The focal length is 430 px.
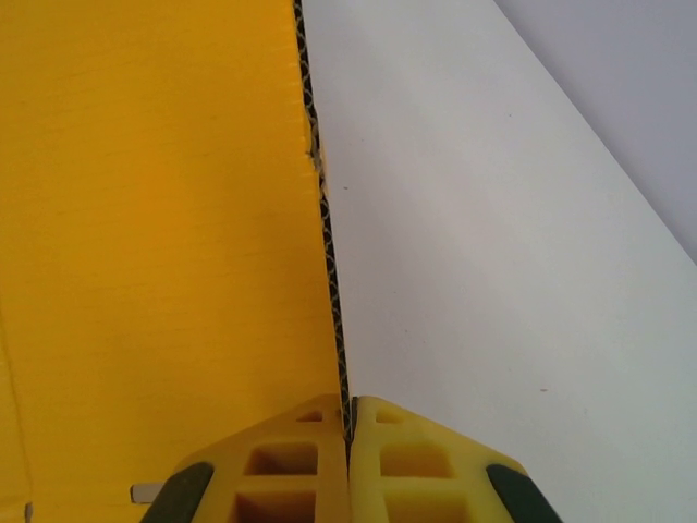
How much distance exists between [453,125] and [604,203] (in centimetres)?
16.8

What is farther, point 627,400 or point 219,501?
point 627,400

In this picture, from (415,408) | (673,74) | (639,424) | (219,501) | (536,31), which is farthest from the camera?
(536,31)

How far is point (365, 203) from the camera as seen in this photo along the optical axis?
253 millimetres

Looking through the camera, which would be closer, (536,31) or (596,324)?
(596,324)

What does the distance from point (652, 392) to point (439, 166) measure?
0.229m

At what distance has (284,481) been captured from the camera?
60 millimetres

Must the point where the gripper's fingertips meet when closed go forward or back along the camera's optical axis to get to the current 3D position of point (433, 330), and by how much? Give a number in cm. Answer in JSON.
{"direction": "forward", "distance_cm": 14.8}

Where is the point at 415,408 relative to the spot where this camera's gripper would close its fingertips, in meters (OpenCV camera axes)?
(0.032, 0.040, 0.125)

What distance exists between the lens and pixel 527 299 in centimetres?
28.6

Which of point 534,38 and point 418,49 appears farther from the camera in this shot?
point 534,38

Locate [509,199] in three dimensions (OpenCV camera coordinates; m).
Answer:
(0.118, -0.045, 0.316)

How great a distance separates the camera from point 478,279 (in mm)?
272

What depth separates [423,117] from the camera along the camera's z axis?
30.6 cm

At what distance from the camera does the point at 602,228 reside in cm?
36.0

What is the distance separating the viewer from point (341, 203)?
245 millimetres

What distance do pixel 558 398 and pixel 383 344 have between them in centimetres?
12.8

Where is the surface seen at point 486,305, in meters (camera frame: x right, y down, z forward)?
(0.085, 0.028, 0.267)

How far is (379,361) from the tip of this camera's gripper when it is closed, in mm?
127

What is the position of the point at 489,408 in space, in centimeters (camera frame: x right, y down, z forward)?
(7.8, 8.3, 23.9)

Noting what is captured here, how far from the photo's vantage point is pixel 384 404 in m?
0.086

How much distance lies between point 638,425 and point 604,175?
0.223 metres

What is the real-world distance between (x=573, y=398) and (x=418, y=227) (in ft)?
0.488

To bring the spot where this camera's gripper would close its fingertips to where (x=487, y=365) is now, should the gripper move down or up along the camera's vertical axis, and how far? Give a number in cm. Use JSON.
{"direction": "down", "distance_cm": 2.6}

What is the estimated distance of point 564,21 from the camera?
1.354ft

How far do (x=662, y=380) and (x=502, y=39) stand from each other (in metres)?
0.327

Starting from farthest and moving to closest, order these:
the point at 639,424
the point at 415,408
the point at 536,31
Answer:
1. the point at 536,31
2. the point at 639,424
3. the point at 415,408
